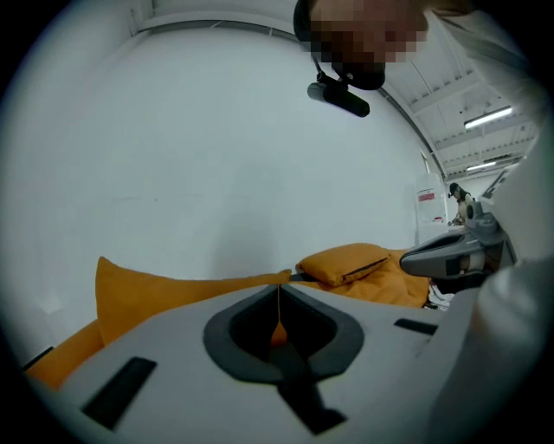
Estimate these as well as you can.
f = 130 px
What distance is the plump orange pillow at column 346, row 263 from the camera at? I need it in centimeters.
Answer: 35 centimetres
Am I right that the spot at pixel column 352, row 263 is closer to the camera than the spot at pixel column 267, row 199, or not?
Answer: yes
How much distance separates the camera from the pale wall at column 217, row 157? I need it in centimeters.
Answer: 41 centimetres
Find the distance between the spot at pixel column 333, row 218 and the camera. I need it in centimeters.
Answer: 55 centimetres
